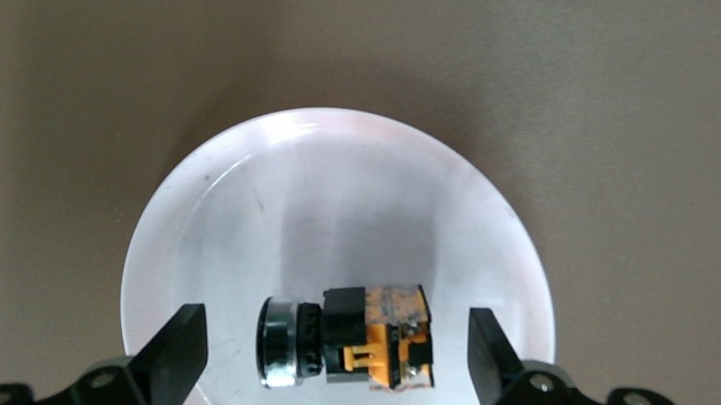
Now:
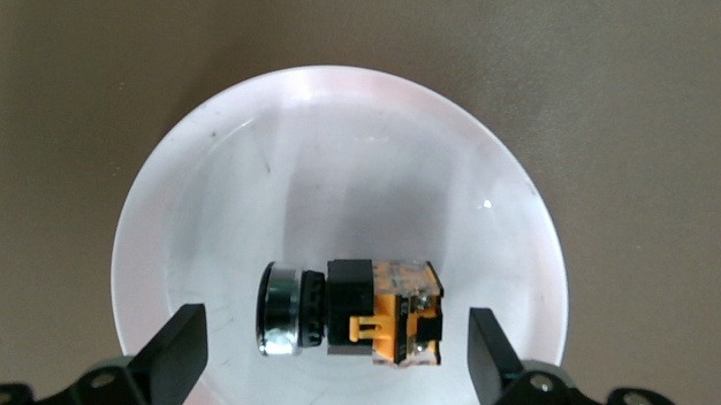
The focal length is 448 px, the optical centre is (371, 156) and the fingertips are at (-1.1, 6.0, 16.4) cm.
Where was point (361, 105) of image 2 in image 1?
[343, 141]
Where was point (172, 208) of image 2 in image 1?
[173, 250]
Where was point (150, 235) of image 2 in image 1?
[155, 276]
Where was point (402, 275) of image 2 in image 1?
[393, 302]
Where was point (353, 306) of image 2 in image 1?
[346, 336]
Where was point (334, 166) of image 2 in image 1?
[323, 199]
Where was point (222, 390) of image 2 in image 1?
out of view
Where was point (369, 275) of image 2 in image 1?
[361, 305]
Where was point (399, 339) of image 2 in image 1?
[392, 366]
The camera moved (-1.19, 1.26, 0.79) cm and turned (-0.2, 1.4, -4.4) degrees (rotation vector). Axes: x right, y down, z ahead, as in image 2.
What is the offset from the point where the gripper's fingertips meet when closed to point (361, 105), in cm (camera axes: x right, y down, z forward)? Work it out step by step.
In image 1: (343, 141)
Lens distortion: small
With the camera's turn undone = (343, 141) rotated by (0.2, -1.4, 4.4) degrees = (333, 137)
Shift in y = 137 - 105 = 32 px
Pixels from centre = 137 - 156 = -19 px
Depth = (focal length * move down - pixels from centre * move ahead) / shift = (448 * 1.26 - (-19) * 0.79) / 32 = (564.48 - (-15.01)) / 32 = 579.49 / 32 = 18.1 cm
Right of the camera = (x - centre x) * depth / focal length = (361 - 371) * 18.1 / 448 = -0.4 cm
Down from the camera = (y - centre y) * depth / focal length = (105 - 156) * 18.1 / 448 = -2.1 cm
From the fingertips = (right, down, depth) - fingertips = (-0.4, -2.1, 18.1) - (-1.1, 6.0, 16.4) = (0.7, -8.1, 1.7) cm
Between the fingers? no
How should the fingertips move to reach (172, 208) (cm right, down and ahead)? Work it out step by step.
In image 1: (173, 250)
Lens distortion: small
With the camera's turn undone = (173, 250) rotated by (0.2, -1.4, 4.4) degrees = (153, 233)
Shift in y = 233 - 208 = 25 px
Pixels from centre = 233 - 156 = 77 px
Depth = (focal length * move down - pixels from centre * move ahead) / shift = (448 * 1.26 - 77 * 0.79) / 25 = (564.48 - 60.83) / 25 = 503.65 / 25 = 20.1 cm
Right of the camera = (x - centre x) * depth / focal length = (172 - 371) * 20.1 / 448 = -8.9 cm
Down from the camera = (y - centre y) * depth / focal length = (208 - 156) * 20.1 / 448 = 2.3 cm
From the fingertips = (right, down, depth) - fingertips = (-8.9, 2.3, 20.1) - (-1.1, 6.0, 16.4) = (-7.8, -3.7, 3.7) cm
Between the fingers? no
